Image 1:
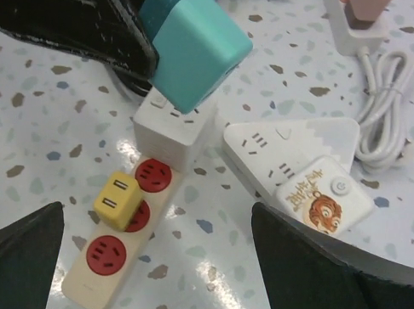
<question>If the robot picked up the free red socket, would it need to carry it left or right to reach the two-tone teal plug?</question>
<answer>right</answer>
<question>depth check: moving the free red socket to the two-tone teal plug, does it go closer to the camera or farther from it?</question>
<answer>closer</answer>
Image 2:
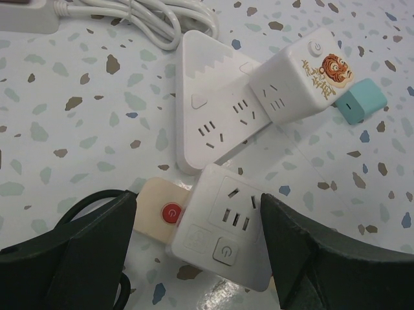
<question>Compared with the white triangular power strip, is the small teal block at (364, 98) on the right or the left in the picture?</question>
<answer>right</answer>
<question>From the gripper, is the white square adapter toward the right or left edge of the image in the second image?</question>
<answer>right</answer>
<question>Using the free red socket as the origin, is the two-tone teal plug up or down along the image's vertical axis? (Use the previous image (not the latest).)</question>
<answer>up</answer>
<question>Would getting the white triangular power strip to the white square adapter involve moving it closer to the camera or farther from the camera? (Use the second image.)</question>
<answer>closer</answer>
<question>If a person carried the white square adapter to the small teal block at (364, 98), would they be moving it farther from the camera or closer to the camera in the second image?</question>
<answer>farther</answer>
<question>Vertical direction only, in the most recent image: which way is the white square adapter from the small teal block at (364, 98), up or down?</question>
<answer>down</answer>
